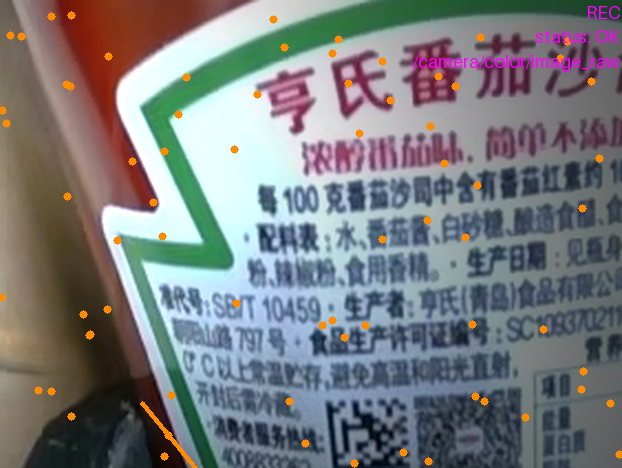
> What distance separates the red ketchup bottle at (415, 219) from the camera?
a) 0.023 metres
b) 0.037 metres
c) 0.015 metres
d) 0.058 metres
d) 0.058 metres
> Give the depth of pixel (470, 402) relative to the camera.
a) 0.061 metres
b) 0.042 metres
a) 0.061 metres
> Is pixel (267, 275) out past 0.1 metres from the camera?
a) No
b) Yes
a) No
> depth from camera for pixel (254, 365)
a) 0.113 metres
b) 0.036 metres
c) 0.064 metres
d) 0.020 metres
c) 0.064 metres
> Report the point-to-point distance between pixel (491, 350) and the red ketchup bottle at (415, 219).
0.011 metres
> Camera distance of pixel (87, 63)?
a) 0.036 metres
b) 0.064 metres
b) 0.064 metres
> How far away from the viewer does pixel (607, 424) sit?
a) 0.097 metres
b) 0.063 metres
b) 0.063 metres
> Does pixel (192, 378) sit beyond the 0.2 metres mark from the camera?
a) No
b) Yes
a) No
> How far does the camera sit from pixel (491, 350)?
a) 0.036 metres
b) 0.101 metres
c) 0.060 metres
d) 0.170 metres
c) 0.060 metres
